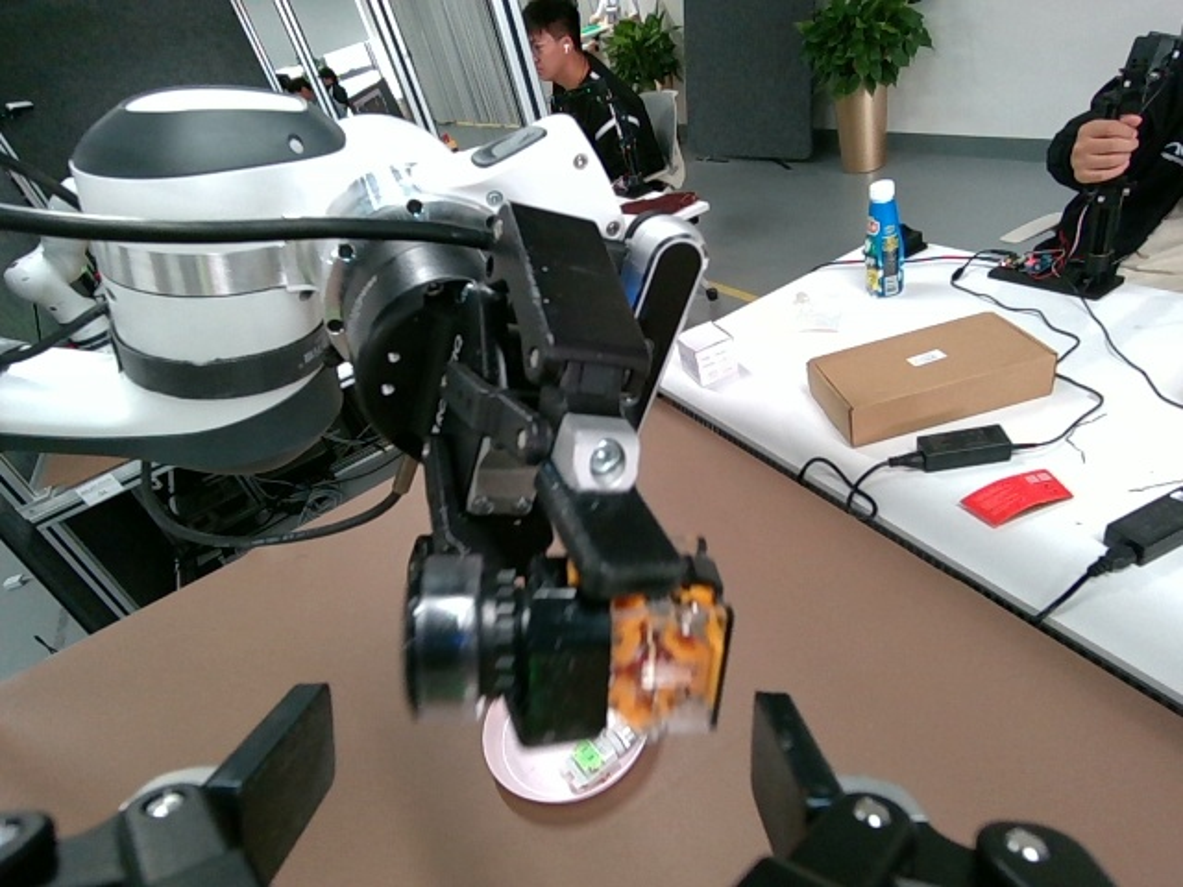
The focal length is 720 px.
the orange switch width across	3.2 cm.
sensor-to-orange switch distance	19.3 cm.
